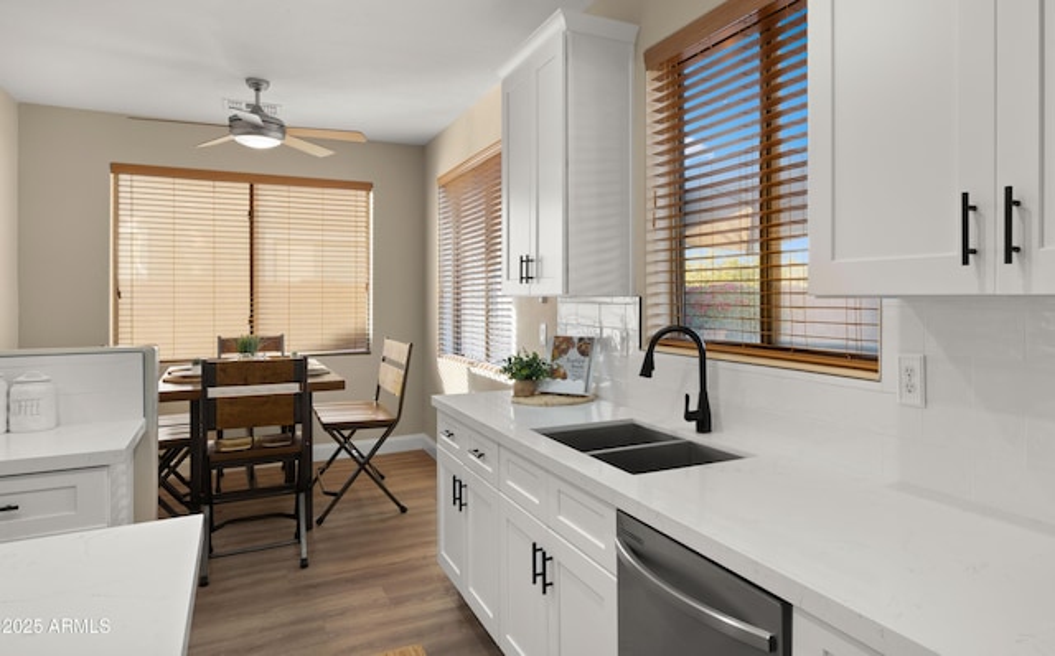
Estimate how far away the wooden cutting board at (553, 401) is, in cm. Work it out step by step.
Endpoints: (511, 400), (593, 400)
Real size ~ 33.4 cm
Apparent size = 593 - 511 = 82 px
Focal length ~ 650 px
Distance from the camera = focal length * real size / apparent size = 650 * 33.4 / 82 = 264.8 cm
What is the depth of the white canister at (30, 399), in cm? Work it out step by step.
Endpoints: (32, 372), (32, 432)
Real size ~ 19.4 cm
Apparent size = 432 - 372 = 60 px
Distance from the camera = focal length * real size / apparent size = 650 * 19.4 / 60 = 210.2 cm
